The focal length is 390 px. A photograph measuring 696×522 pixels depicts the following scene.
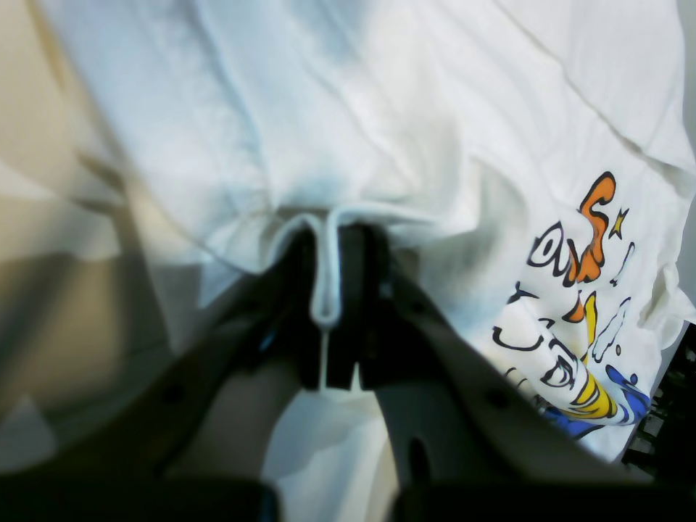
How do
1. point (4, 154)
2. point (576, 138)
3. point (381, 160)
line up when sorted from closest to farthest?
point (4, 154) < point (381, 160) < point (576, 138)

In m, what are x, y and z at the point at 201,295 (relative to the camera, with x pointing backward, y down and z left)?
(-0.106, 0.009, 0.040)

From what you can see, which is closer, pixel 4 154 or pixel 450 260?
pixel 4 154

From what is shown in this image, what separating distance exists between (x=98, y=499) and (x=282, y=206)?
0.262 feet

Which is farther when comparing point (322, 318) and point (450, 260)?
point (450, 260)

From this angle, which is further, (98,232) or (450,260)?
(450,260)

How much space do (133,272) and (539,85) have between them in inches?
6.35

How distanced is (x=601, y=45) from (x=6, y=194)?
22.8 centimetres

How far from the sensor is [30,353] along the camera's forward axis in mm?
98

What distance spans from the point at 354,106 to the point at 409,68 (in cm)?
2.2

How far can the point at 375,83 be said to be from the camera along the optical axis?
115 mm

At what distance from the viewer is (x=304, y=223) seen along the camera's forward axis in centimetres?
10.6

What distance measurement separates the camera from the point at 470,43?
0.443ft

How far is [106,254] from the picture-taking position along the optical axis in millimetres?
98

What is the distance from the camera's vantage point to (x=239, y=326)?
7.7 centimetres

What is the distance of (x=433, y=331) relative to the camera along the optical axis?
0.077m

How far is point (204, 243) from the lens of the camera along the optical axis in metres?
0.103

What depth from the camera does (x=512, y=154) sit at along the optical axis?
14.8 centimetres

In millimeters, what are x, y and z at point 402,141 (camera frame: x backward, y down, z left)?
(-123, -37, -17)

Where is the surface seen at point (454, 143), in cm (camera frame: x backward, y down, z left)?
(-12.8, -3.8, -3.5)

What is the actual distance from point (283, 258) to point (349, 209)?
0.024 meters

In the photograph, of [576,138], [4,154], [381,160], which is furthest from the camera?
[576,138]

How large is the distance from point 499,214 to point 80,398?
14.4cm
